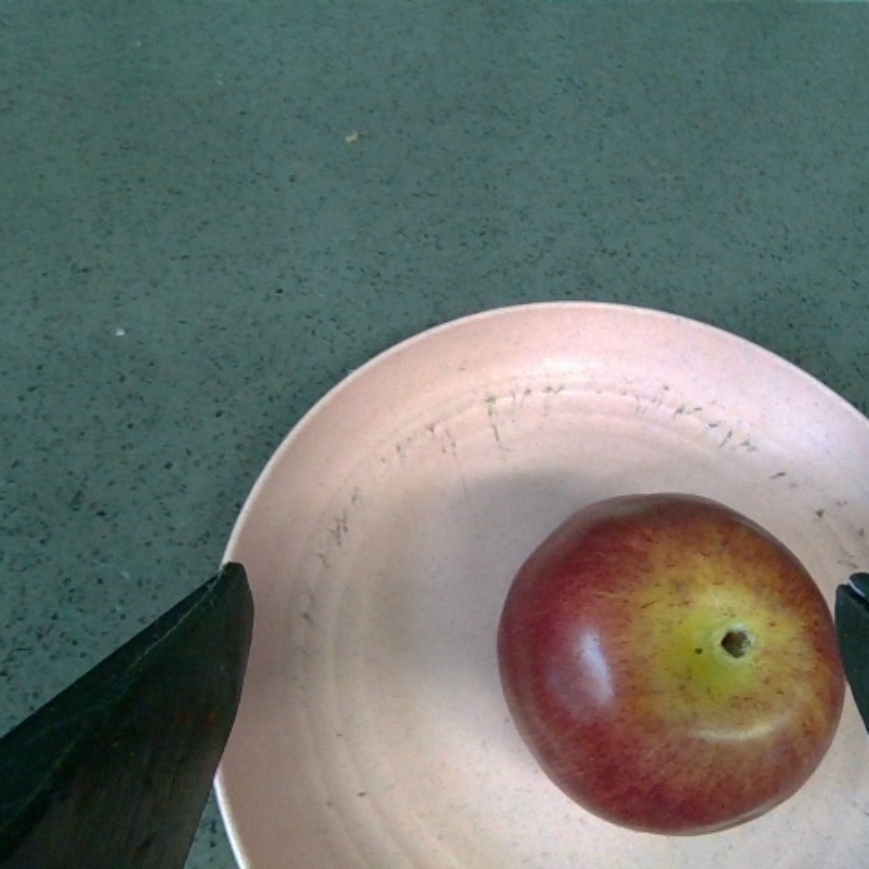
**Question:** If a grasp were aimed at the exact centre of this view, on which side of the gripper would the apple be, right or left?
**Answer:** right

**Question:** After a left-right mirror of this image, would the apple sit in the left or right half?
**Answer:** left

